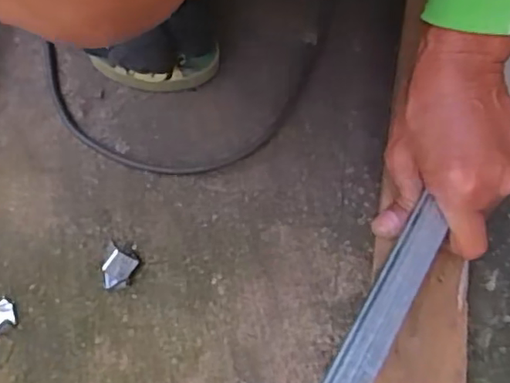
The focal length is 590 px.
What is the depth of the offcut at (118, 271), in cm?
40.5
